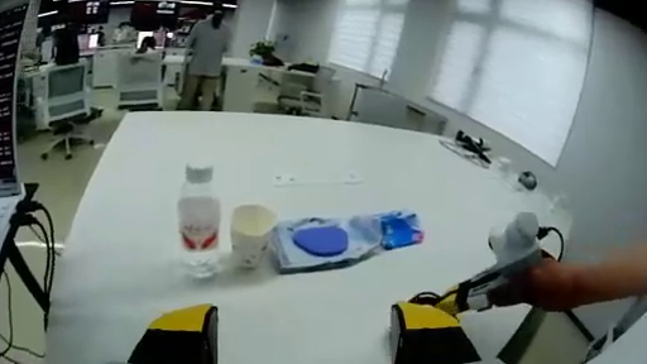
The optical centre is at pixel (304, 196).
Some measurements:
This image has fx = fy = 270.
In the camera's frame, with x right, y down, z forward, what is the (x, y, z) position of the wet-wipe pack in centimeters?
(2.7, 9.3, 48.6)

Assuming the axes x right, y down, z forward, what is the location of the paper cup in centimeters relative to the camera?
(-7.2, 6.3, 36.1)

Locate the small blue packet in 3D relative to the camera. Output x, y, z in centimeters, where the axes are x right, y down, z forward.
(22.1, 8.7, 58.1)

